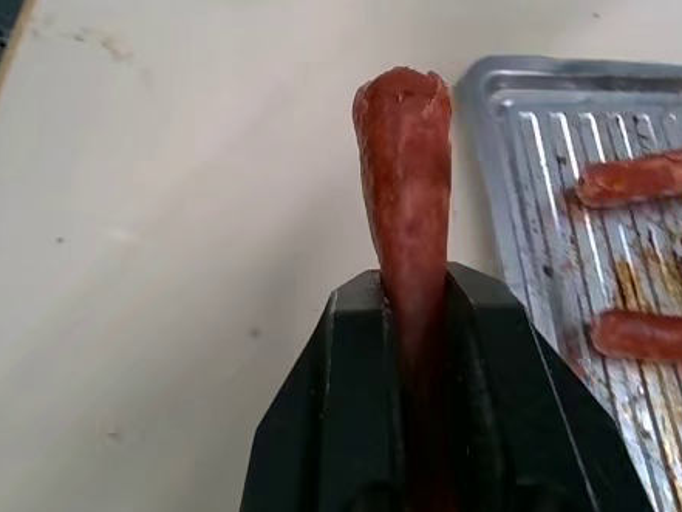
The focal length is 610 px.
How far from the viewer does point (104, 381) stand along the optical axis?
0.594 ft

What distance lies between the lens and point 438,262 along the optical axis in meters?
0.085

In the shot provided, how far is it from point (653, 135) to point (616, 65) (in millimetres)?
33

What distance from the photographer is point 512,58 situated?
234mm

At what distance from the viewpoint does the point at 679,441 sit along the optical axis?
0.191 m

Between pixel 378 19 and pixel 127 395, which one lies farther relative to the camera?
pixel 378 19

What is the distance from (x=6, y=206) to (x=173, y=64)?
0.078 m

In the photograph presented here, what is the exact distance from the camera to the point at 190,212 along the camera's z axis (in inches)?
8.15

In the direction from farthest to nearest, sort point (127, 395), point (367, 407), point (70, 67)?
1. point (70, 67)
2. point (127, 395)
3. point (367, 407)

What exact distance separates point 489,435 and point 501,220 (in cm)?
15.9

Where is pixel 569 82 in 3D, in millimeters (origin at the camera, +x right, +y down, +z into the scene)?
(93, -70, 239)

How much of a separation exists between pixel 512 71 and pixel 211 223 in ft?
0.421

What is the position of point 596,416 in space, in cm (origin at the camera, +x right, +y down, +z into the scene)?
(2.7, 1.7, 6.3)

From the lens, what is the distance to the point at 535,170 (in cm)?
22.5

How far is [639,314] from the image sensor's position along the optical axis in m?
0.194

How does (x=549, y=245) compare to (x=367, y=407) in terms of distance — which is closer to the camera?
(x=367, y=407)

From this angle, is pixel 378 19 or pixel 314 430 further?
pixel 378 19

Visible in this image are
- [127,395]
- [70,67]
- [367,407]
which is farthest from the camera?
[70,67]

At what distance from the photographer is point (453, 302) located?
3.24 inches

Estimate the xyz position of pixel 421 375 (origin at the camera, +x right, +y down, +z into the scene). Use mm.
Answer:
(11, 16, 81)

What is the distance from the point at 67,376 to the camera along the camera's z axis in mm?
180

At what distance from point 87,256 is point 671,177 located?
0.665 feet

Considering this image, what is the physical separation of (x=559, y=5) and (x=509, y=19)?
1.13 inches
